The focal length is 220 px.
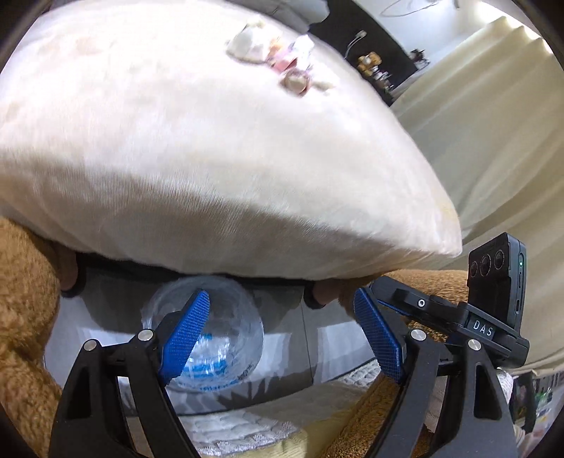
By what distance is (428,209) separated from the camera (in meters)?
0.400

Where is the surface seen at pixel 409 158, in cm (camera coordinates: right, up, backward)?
(33.0, 20.2, -47.4)

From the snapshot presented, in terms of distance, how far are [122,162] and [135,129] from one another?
0.083ft

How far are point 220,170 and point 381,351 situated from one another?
0.150 metres

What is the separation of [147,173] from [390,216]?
11.27 inches

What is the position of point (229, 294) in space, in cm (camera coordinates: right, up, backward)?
(-11.7, -13.0, -45.4)

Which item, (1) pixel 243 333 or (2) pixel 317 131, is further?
(1) pixel 243 333

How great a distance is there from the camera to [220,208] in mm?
159

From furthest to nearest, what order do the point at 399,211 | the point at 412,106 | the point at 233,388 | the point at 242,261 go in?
1. the point at 412,106
2. the point at 233,388
3. the point at 399,211
4. the point at 242,261

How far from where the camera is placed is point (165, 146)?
0.125 m

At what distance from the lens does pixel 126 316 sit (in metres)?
0.386

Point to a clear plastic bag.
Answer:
[226, 338]

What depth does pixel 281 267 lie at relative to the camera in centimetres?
28.1

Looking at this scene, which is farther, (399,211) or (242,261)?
(399,211)

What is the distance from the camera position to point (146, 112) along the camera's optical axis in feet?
0.376

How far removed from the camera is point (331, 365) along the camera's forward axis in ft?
2.171

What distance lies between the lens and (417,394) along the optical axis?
0.141ft

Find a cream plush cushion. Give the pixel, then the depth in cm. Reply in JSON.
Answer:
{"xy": [197, 148], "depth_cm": 13.8}

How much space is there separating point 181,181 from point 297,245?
0.138m
